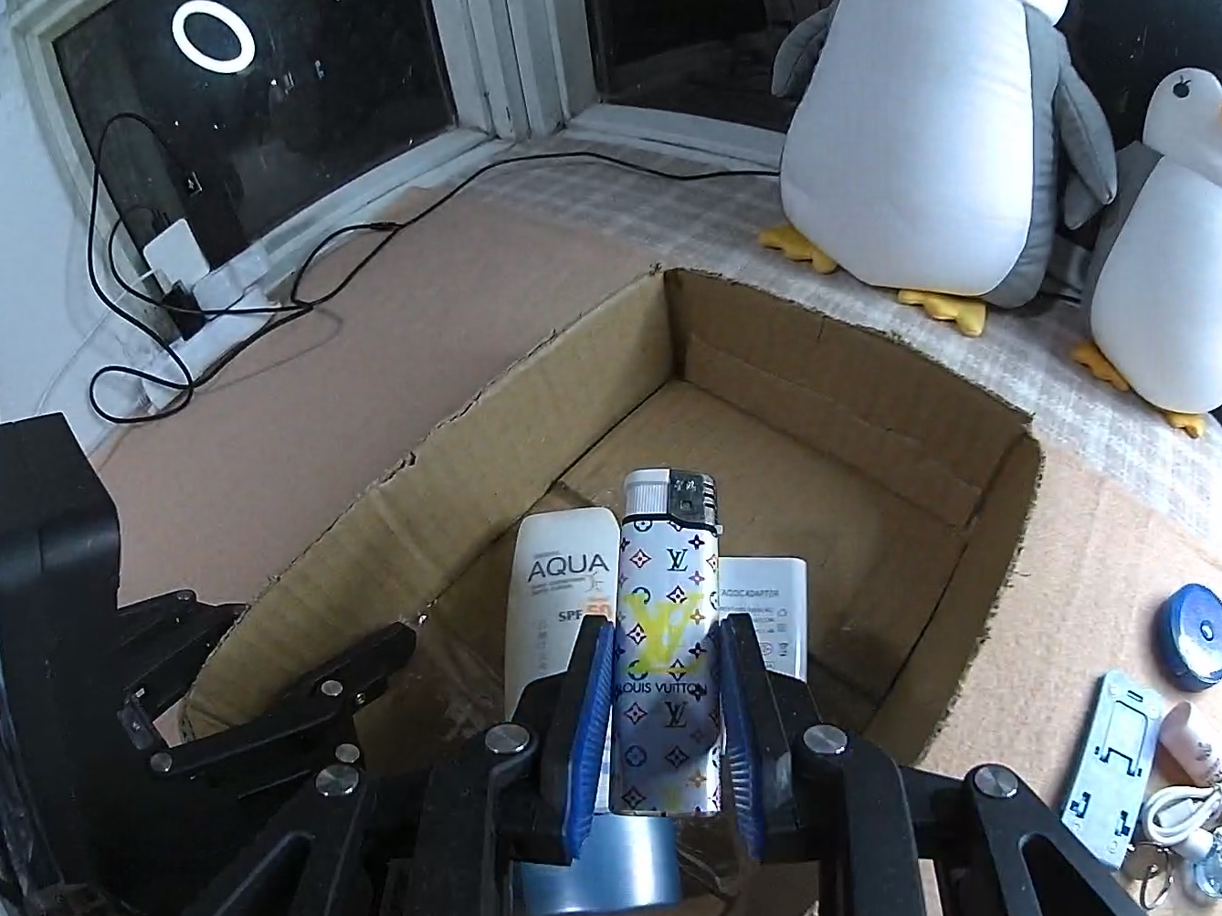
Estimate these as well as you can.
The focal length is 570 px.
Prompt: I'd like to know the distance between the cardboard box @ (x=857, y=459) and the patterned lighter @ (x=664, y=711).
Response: The distance is about 0.150 m.

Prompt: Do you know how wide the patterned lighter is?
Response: roughly 0.019 m

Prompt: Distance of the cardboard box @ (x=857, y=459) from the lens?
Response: That's 0.222 m.

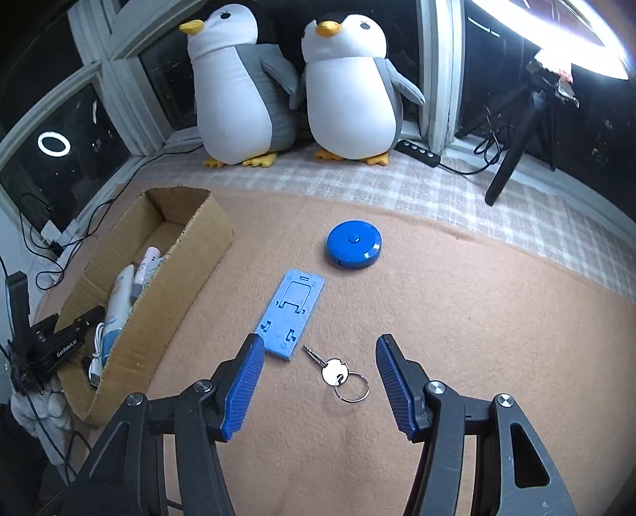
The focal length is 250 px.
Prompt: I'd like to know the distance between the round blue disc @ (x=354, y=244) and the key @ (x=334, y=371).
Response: The distance is about 0.110 m.

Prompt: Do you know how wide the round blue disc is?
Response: roughly 0.049 m

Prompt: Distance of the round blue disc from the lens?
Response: That's 0.216 m.

